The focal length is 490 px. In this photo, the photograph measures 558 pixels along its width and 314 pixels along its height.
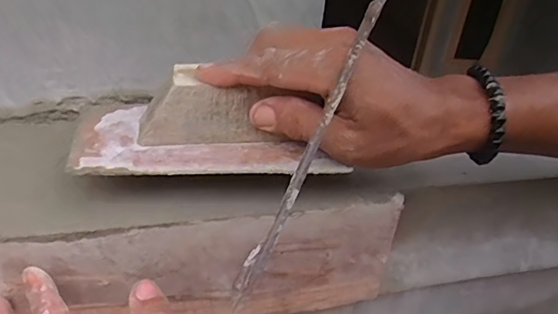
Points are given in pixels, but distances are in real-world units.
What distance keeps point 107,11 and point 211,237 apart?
15.8 cm

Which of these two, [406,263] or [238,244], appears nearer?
[238,244]

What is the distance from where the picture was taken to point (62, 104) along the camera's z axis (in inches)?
13.39

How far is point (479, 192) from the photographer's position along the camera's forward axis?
1.189ft

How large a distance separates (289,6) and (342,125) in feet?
0.35

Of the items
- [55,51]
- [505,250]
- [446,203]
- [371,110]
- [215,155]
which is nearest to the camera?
[371,110]

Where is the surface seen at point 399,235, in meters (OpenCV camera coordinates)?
(0.090, 0.059, 0.366)

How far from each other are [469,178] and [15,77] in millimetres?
325

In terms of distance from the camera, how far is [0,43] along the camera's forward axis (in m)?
0.31

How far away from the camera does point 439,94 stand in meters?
0.28

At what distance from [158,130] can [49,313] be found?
11.3cm

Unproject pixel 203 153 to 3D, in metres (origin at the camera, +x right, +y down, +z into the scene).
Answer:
(-0.045, -0.002, 0.291)

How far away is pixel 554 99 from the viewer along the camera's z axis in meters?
0.28

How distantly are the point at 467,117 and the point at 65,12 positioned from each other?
25.2cm

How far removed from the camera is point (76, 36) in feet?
1.05

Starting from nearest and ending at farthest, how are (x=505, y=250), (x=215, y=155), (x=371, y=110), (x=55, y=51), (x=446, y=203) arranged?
(x=371, y=110) → (x=215, y=155) → (x=55, y=51) → (x=446, y=203) → (x=505, y=250)

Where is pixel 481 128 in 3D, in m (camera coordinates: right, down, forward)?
(0.115, -0.016, 0.279)

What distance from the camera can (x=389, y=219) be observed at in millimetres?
339

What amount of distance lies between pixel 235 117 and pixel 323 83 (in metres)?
0.06

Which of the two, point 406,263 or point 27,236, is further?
point 406,263

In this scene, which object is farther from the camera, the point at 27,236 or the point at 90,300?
the point at 90,300

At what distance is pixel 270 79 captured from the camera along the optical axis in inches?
10.45

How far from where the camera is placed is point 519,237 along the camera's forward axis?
0.40m
